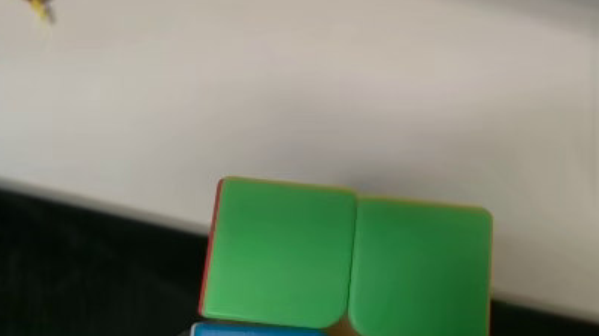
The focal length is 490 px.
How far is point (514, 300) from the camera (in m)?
0.189
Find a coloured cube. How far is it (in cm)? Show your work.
Location: (423, 241)
Endpoints: (353, 267), (488, 279)
Apparent size = √((488 - 353)² + (279 - 267)²) = 136 px
True size ≈ 2.5 cm
Depth = focal length · true size / apparent size = 490 · 2.5 / 136 = 9.0 cm
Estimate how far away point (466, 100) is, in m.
0.219
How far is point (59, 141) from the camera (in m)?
0.183
